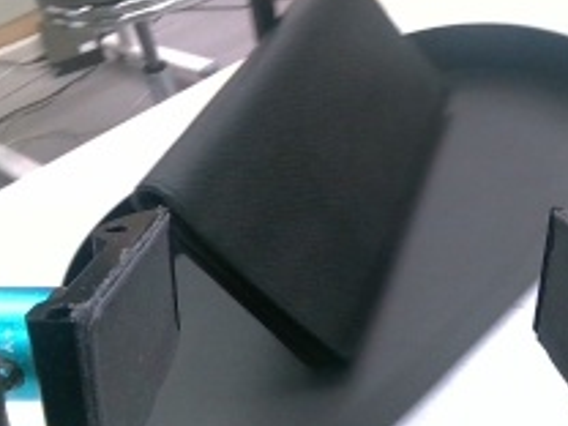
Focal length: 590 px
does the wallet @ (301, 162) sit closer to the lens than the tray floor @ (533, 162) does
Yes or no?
Yes.
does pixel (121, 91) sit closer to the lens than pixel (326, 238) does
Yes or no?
No.
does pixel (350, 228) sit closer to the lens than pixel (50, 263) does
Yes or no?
Yes.
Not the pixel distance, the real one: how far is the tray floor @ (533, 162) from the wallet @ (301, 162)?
Roughly 13.3 centimeters.
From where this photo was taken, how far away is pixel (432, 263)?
Roughly 25.2 centimeters.
